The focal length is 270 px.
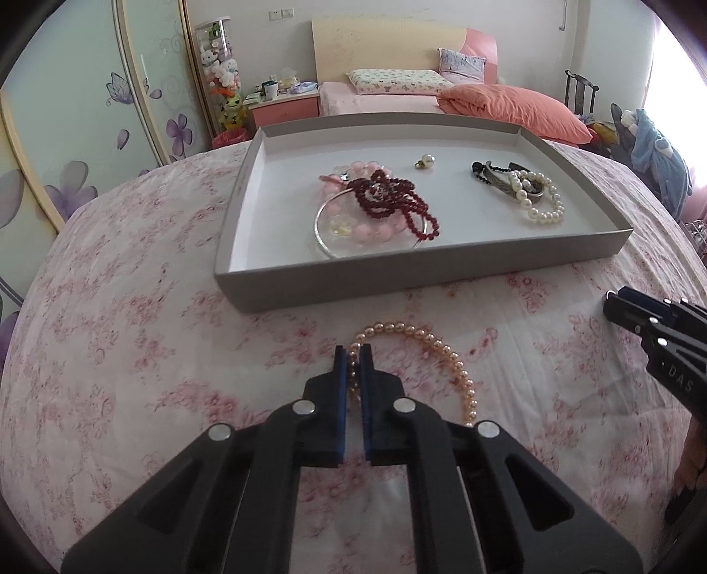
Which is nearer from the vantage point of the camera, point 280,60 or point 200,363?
point 200,363

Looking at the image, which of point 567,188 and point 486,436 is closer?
point 486,436

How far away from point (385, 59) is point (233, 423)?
2203mm

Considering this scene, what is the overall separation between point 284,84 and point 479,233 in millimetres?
1960

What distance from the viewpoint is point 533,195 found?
0.638 ft

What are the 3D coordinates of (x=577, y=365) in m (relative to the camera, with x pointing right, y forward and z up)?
(0.134, 0.115, -0.046)

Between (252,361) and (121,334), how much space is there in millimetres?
111

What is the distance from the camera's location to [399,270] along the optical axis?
131 mm

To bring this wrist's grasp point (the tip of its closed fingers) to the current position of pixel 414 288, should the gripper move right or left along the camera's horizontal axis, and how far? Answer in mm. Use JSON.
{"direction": "right", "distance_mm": 35}

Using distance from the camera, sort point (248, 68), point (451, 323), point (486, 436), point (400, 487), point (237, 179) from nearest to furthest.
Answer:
point (486, 436), point (400, 487), point (451, 323), point (237, 179), point (248, 68)

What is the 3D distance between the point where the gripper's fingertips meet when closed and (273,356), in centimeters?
4.0

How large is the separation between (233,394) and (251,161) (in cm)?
18.5

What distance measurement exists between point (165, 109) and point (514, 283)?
1756mm

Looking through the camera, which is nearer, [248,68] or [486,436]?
[486,436]

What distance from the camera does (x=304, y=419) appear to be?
2.80 inches

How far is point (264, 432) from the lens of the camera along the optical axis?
6.3 centimetres

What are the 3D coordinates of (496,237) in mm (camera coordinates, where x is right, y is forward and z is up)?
(103, 175, 37)

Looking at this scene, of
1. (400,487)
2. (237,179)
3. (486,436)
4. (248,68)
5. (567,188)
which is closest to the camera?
(486,436)

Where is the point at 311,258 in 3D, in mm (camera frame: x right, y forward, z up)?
(-25, 166, 18)

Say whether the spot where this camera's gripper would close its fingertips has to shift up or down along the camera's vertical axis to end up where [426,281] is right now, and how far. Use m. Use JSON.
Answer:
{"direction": "up", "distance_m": 0.038}

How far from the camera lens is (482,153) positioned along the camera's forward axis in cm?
25.5

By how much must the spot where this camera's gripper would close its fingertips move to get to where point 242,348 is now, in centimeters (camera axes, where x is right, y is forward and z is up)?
(-5.8, 0.3, 0.3)

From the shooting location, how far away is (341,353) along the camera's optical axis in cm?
11.8

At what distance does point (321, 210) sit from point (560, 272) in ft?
0.58

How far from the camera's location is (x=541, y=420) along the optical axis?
0.10 m

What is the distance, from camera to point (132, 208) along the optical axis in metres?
0.23

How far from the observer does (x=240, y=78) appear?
1419 millimetres
